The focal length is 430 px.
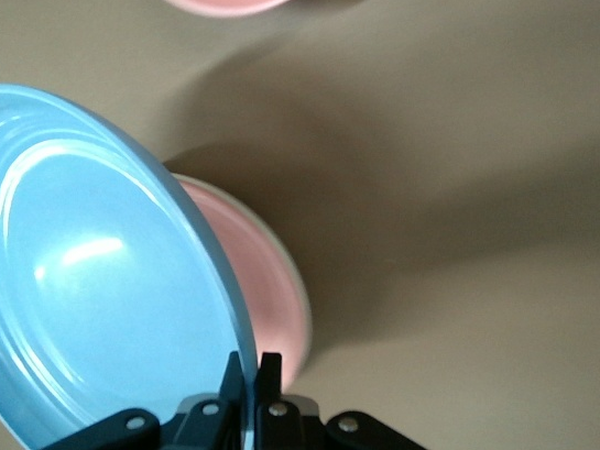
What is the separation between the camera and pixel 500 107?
0.716ft

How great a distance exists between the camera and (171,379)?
0.641ft

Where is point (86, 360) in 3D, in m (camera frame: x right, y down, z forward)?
(-0.107, 0.068, 0.209)

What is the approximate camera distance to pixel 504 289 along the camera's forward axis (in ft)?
0.845

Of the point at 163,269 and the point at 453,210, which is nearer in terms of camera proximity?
the point at 163,269

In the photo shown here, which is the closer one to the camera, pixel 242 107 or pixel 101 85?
pixel 242 107

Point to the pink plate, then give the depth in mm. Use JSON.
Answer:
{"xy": [261, 277], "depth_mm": 293}

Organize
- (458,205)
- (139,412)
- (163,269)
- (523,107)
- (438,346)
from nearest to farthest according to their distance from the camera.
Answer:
(139,412) < (163,269) < (523,107) < (458,205) < (438,346)

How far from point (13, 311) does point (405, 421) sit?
0.275 metres

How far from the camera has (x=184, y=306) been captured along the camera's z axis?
0.586 ft

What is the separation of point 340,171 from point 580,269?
0.472 feet

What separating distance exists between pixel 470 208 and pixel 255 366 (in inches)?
6.29

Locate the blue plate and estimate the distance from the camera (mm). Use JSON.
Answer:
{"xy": [74, 277], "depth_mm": 190}

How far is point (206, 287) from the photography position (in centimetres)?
17.3

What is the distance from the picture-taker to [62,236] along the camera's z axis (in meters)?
0.181

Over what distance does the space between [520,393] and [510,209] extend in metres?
0.131

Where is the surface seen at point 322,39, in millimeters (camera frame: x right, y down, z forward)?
(12, -102, 233)

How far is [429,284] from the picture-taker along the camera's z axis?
273 millimetres

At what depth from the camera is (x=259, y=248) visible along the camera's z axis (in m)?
0.282
